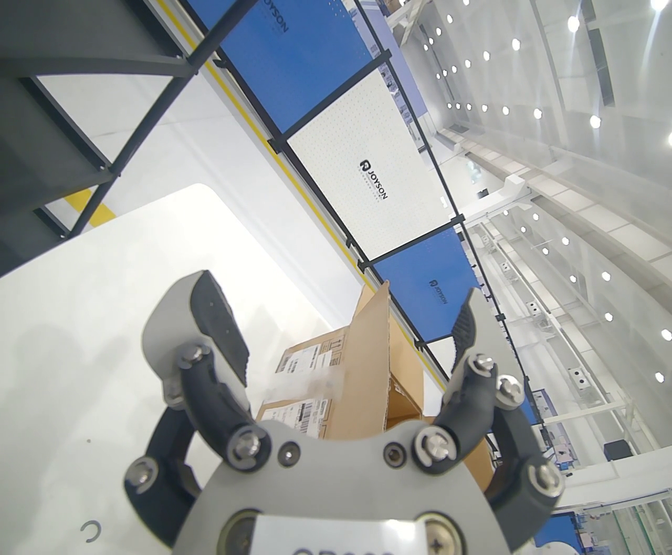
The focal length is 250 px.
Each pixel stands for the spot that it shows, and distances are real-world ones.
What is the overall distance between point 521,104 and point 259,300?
6280 millimetres

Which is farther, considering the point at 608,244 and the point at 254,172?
the point at 608,244

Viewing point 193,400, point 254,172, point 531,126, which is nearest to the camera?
point 193,400

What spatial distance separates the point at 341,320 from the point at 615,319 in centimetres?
575.7

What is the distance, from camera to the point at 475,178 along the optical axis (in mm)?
5386

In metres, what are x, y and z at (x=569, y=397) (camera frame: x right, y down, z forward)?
(4.511, 2.367, 4.660)

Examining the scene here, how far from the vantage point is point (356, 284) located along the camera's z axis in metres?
2.680

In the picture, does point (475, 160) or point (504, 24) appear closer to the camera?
point (504, 24)

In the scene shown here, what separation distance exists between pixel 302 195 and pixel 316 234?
412 mm

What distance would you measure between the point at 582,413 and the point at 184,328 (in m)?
6.988

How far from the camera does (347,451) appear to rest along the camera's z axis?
59 mm

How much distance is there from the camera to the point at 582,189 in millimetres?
4127

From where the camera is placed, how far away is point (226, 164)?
164.9 cm

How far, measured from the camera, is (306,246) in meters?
2.130

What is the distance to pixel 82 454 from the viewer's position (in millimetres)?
223

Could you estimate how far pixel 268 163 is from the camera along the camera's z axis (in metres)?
2.113

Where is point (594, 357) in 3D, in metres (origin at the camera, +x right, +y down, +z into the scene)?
(5.184, 1.642, 4.792)

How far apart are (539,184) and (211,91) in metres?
5.563

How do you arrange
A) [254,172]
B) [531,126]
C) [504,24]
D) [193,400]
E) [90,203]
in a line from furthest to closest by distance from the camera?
[531,126], [504,24], [254,172], [90,203], [193,400]

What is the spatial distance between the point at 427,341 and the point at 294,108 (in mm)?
3287

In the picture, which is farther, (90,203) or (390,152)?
(390,152)

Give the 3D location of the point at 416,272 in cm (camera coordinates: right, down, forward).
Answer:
(88.2, -6.5, 297.1)

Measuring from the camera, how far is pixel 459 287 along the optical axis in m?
3.012
